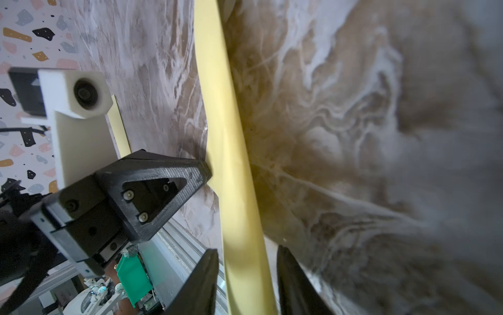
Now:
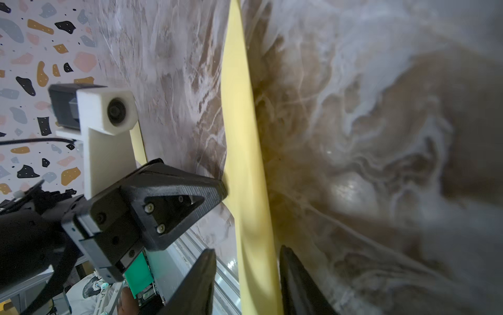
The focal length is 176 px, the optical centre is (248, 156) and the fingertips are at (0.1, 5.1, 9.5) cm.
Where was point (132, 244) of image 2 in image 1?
[113, 236]
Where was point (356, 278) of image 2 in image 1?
[331, 239]
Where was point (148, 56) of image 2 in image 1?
[124, 49]
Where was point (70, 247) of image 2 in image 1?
[45, 245]
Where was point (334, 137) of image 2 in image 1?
[297, 93]
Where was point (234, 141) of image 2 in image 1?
[213, 113]
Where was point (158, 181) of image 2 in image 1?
[136, 166]
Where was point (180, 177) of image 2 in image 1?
[160, 160]
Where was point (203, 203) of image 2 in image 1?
[186, 186]
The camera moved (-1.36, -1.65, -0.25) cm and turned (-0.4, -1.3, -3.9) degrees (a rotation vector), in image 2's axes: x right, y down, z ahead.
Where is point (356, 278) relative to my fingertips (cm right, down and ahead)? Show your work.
In image 1: (331, 239)
Lens distortion: small
With the camera's turn undone = (331, 239) rotated by (0.4, 1.3, 3.9) degrees = (330, 244)
Shift in y = 244 - 278 = -34 px
Pixels from centre = 244 - 156 = 88 px
Depth = (focal length * move down - pixels from centre * move ahead) / shift = (176 * (-1.65) - 88 * (-0.25)) / (-34) = (-290.4 - (-22)) / (-34) = -268.4 / (-34) = 7.9 cm
Right of the camera: about 4.8 cm
Down from the camera: about 5.1 cm
From the fingertips = (right, down, depth) - fingertips = (4.8, 5.1, 7.9) - (0.1, 5.1, 9.5) = (4.7, 0.0, -1.6) cm
Is that point where the fingertips would close? maybe
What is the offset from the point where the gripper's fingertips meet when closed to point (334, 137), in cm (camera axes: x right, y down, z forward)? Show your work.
In image 1: (297, 93)
Lens distortion: small
With the camera's turn undone = (297, 93) rotated by (0.4, 1.3, 3.9) degrees = (306, 95)
Shift in y = 95 - 137 = -42 px
Pixels from centre = 95 - 156 = -61 px
Depth = (focal length * move down - pixels from centre * move ahead) / shift = (176 * (-1.65) - (-61) * (-0.25)) / (-42) = (-290.4 - 15.25) / (-42) = -305.65 / (-42) = 7.3 cm
Right of the camera = (x - centre x) * depth / focal length = (334 - 248) * 7.3 / 176 = 3.6 cm
Down from the camera = (y - centre y) * depth / focal length = (137 - 156) * 7.3 / 176 = -0.8 cm
From the fingertips = (right, down, depth) - fingertips = (3.6, -0.8, 7.3) - (0.1, 5.1, 9.5) = (3.5, -5.9, -2.2) cm
Is that point where the fingertips would close? no
